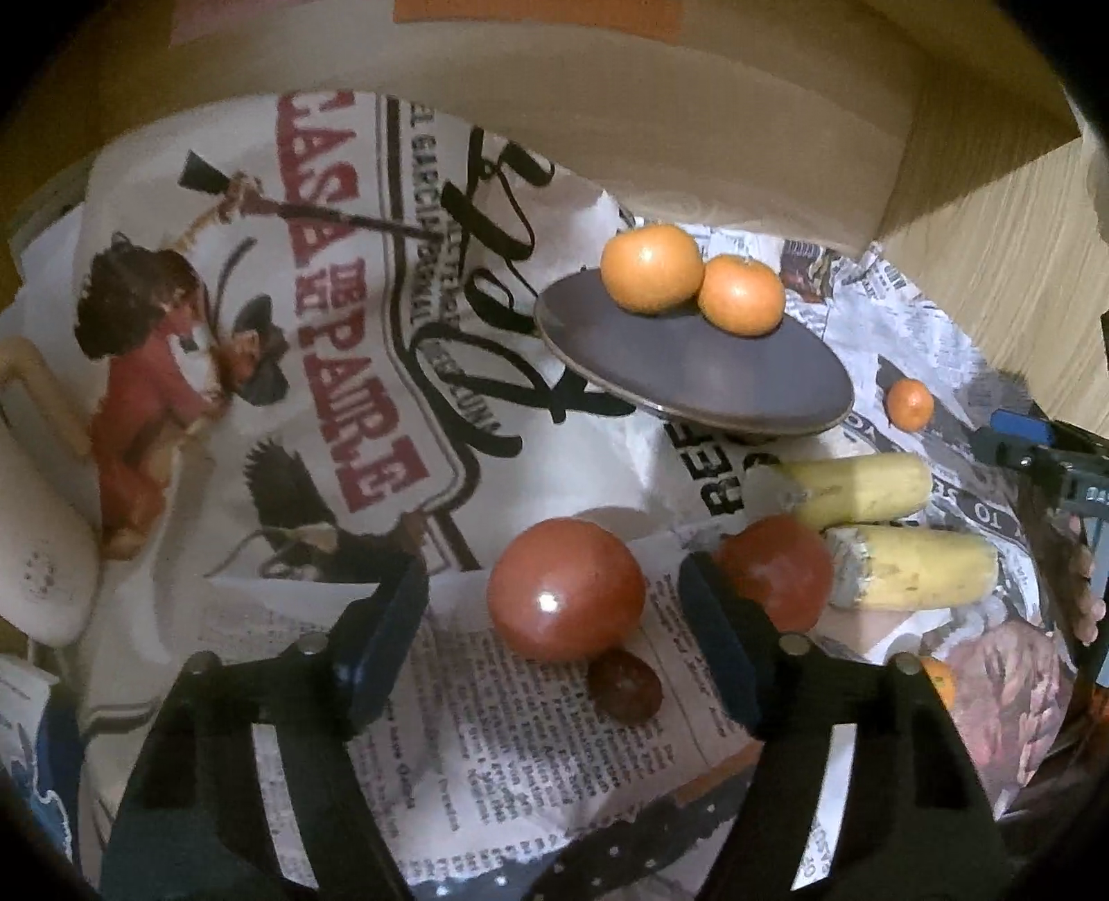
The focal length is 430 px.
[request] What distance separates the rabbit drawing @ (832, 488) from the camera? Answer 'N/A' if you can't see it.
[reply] N/A
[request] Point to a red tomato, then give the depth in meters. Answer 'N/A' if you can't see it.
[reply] (565, 590), 0.110 metres
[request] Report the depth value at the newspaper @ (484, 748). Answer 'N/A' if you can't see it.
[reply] About 0.102 metres from the camera.
